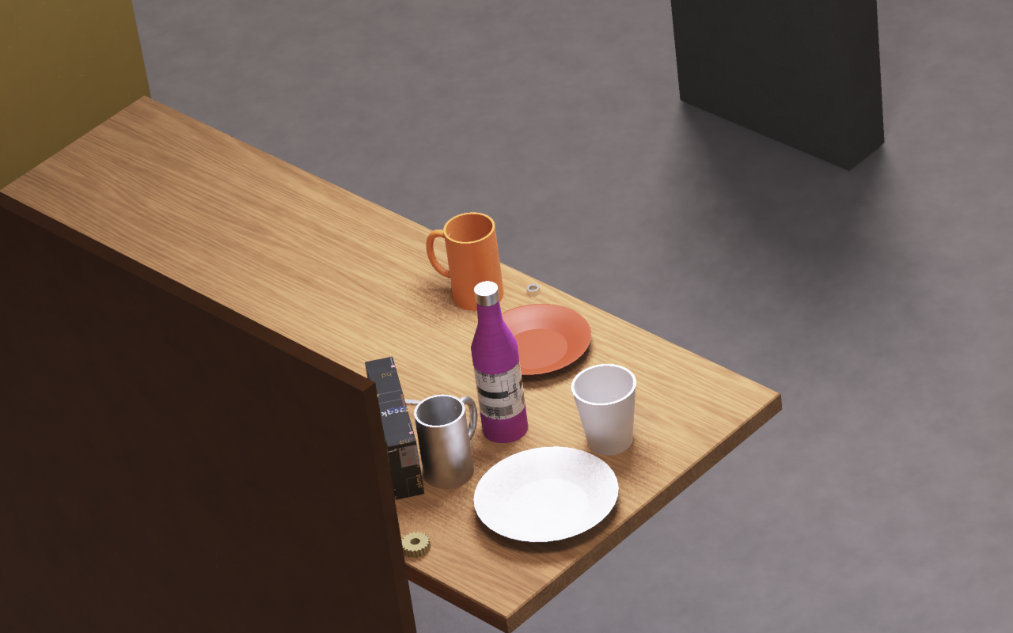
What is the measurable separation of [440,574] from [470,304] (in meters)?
0.536

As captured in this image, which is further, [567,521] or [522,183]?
[522,183]

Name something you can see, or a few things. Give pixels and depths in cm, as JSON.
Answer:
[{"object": "mug", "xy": [445, 439], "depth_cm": 473.4}]

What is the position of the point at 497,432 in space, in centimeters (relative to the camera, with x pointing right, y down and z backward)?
(-1.2, 15.0, -483.5)

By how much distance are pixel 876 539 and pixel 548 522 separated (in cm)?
139.9

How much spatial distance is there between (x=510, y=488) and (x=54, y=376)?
1.954 ft

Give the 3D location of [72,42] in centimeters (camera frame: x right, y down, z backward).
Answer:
(-63.2, -39.9, -542.5)

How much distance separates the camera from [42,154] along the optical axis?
5462 millimetres

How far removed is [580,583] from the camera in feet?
19.629

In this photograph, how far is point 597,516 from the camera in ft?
15.364

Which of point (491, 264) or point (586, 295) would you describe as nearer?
point (491, 264)

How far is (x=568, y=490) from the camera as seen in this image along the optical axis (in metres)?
4.750

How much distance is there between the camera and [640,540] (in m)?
6.051

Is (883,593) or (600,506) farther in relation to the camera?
(883,593)

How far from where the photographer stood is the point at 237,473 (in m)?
4.488

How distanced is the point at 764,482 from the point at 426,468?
1.454 m

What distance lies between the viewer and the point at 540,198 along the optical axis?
6.826 m

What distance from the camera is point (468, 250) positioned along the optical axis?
501.1cm
